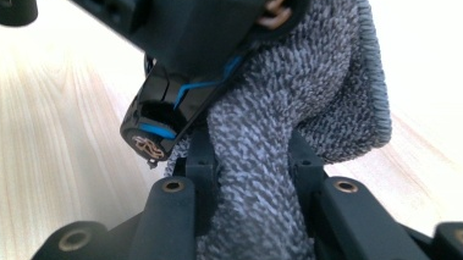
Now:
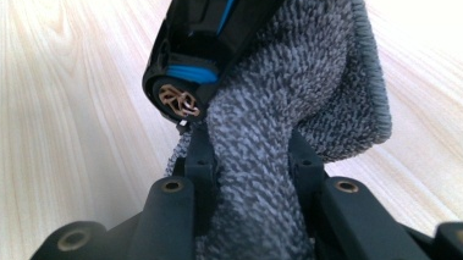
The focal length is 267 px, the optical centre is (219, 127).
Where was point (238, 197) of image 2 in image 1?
moved
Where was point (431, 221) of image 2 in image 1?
hidden
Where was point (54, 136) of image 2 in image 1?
[45, 148]
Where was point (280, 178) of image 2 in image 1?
moved
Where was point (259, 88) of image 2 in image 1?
moved
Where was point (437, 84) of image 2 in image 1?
hidden
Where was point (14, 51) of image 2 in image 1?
[6, 68]
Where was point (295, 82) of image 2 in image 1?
moved
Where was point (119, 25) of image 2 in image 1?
[106, 43]
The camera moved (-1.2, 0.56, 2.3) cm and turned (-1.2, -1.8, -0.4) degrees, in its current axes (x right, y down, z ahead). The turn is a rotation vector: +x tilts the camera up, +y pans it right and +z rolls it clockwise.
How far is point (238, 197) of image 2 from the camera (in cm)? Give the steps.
In image 1: it moved, so can't triangulate
Estimated depth ≈ 7.1 cm
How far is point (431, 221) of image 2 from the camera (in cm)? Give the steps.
In image 1: hidden, so can't triangulate
Estimated depth ≈ 13.4 cm
